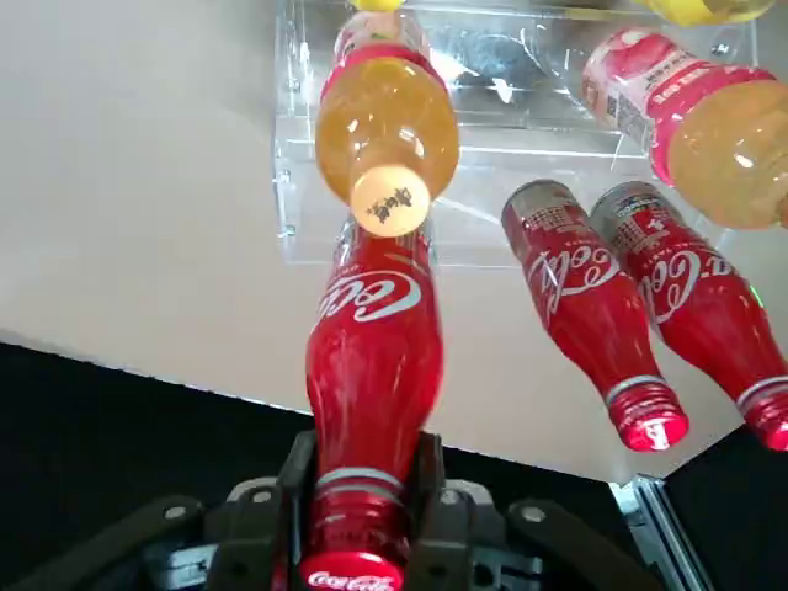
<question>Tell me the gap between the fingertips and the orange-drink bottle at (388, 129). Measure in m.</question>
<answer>0.123m</answer>
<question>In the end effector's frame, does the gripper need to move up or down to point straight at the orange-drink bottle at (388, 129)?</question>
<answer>up</answer>
